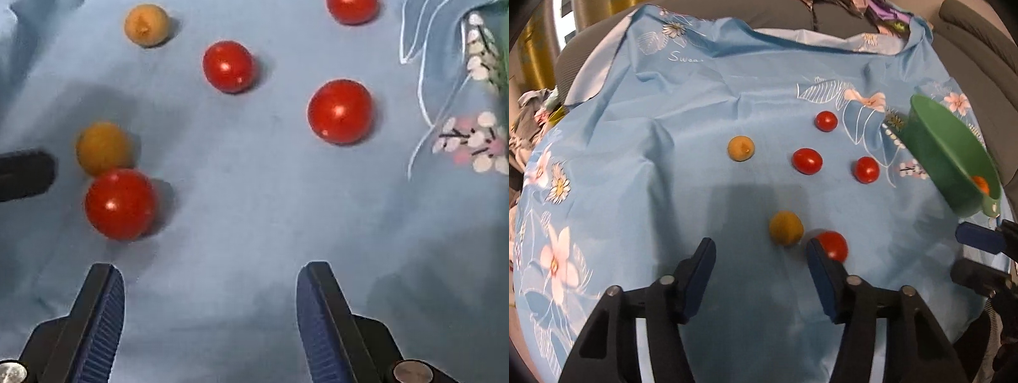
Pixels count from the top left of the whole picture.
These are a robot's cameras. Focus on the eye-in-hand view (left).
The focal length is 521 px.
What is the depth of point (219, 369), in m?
0.17
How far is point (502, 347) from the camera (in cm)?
12.9
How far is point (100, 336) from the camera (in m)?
0.10
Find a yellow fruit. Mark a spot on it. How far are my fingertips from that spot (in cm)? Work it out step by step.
Where the fingertips would meet: pixel (219, 285), depth ≈ 12.9 cm
Yellow fruit: pixel (103, 146), depth ≈ 24.1 cm
Ahead = object depth - fingertip depth = 24.1 - 12.9 = 11.2 cm
Right of the fingertips ≈ -5.4 cm
Down from the fingertips ≈ -3.4 cm
Total distance = √(ahead² + right² + down²) = √(11.2² + (-5.4)² + (-3.4)²) = 12.9 cm
